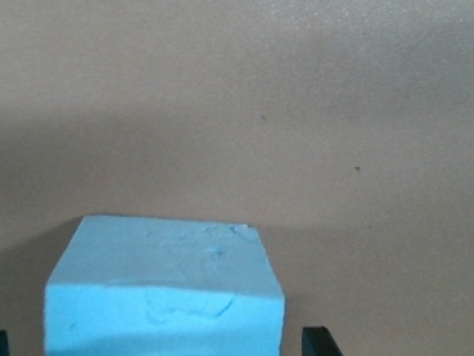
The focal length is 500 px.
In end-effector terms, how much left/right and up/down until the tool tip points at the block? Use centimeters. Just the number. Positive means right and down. 0.4, -2.6
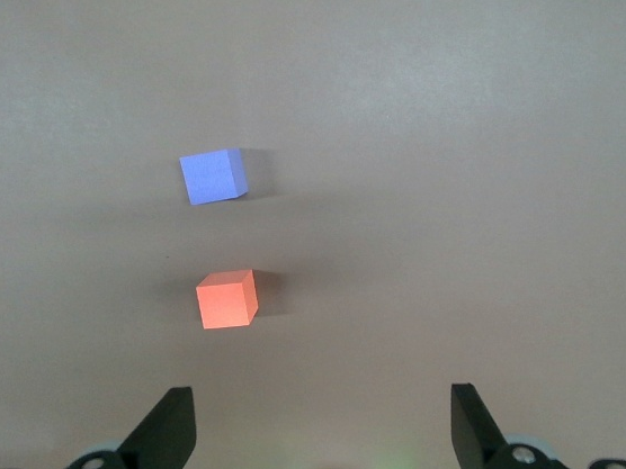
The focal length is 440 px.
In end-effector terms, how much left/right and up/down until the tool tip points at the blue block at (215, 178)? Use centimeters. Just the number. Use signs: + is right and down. -15.2, -8.4
